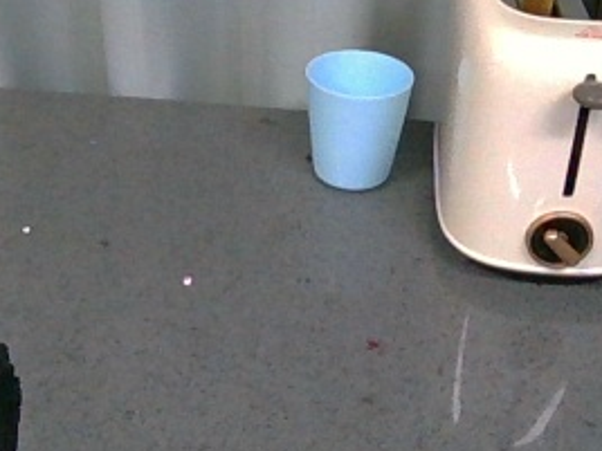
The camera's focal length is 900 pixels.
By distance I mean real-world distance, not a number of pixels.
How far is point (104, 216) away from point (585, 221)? 31.9 cm.
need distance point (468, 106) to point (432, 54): 23.0 cm.
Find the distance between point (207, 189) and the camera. 66.1 cm.
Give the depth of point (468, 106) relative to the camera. 53.4 cm.
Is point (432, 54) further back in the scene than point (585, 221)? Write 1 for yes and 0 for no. 1
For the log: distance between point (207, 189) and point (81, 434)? 24.5 cm.
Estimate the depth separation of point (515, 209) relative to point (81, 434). 8.1 cm.
